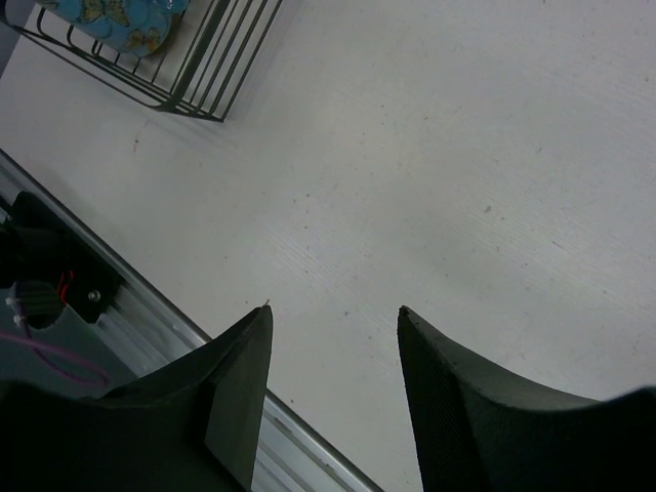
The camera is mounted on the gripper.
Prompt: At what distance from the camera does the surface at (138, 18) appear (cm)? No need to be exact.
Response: 40 cm

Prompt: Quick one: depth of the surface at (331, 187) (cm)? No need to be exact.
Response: 40 cm

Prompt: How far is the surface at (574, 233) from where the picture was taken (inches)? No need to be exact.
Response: 13 in

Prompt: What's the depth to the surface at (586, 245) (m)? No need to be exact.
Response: 0.33 m

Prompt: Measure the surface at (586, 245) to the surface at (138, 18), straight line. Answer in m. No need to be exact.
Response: 0.47 m

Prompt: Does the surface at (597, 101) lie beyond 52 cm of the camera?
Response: No

